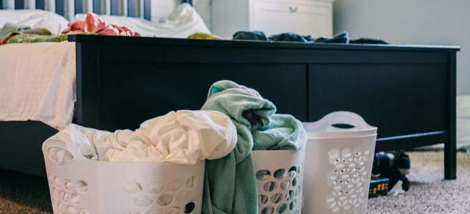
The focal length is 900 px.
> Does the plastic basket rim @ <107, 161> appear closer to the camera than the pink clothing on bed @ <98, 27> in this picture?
Yes
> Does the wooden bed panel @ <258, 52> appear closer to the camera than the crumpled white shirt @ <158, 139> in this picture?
No
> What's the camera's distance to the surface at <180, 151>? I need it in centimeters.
About 284 centimeters
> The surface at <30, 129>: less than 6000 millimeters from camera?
Yes
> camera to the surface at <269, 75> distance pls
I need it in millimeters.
About 3657 millimeters
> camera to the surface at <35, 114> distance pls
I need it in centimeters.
About 341 centimeters
